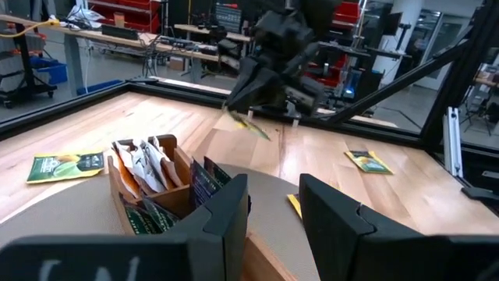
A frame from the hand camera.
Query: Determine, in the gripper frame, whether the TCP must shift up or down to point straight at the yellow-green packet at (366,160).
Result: down
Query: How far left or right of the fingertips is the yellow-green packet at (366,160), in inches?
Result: 8.1in to the right
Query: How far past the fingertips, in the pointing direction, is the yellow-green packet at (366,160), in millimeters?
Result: 337mm
